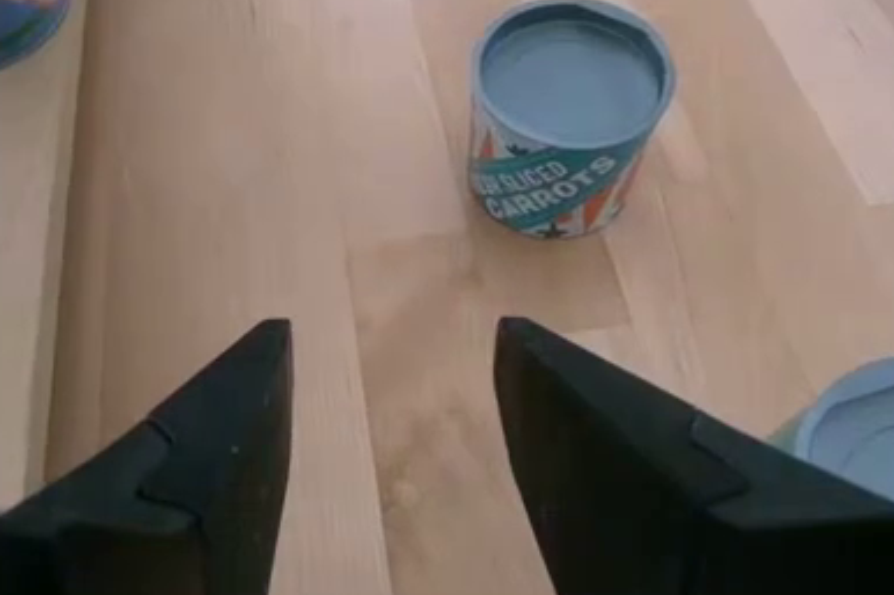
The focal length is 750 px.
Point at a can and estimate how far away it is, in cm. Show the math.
Location: (570, 65)
Endpoints: (474, 115), (657, 120)
Size in the image = √((657 − 474)² + (120 − 115)²) = 183 px
Real size ≈ 5.7 cm
Distance from the camera = focal length × real size ÷ size in the image = 750 × 5.7 ÷ 183 = 23.4 cm
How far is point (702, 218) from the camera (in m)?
0.28
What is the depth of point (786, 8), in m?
0.32
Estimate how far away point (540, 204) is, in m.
0.26
